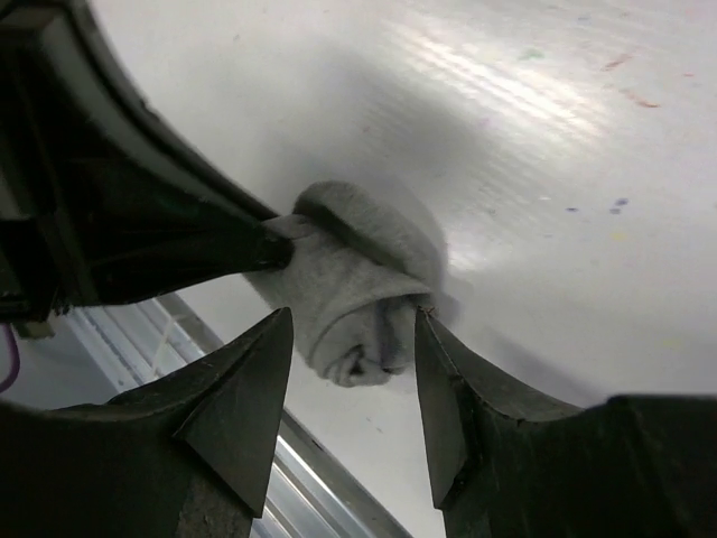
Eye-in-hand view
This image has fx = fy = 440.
How much distance separates the camera from the sock located at <359, 280>, in centimeters? Use a full sentence.
Answer: The depth of the sock located at <359, 280> is 19 cm.
Is it the case that point <174, 355> lies farther from the camera than point <325, 35>? Answer yes or no.
Answer: yes
Checking: how far is point <331, 386> from my camera right now, in centimeters? Use a full sentence.
Answer: The depth of point <331, 386> is 23 cm.
What is the depth value of point <594, 228>, in centimeters? Use a full sentence.
Answer: The scene depth at point <594, 228> is 16 cm.
Between point <19, 112> and point <14, 353>, how much farther out is the latter, in centimeters? Use a full sentence.
Answer: The camera's distance to point <14, 353> is greater than its distance to point <19, 112> by 30 cm.
What distance separates point <124, 102> from the camera, in centimeters? Use a full sentence.
Answer: Relative to the camera, point <124, 102> sits at a depth of 15 cm.
How far from point <174, 355> is point <14, 353>, in centimeters? Use a full sentence.
Answer: Taking depth into account, point <14, 353> and point <174, 355> are 24 cm apart.
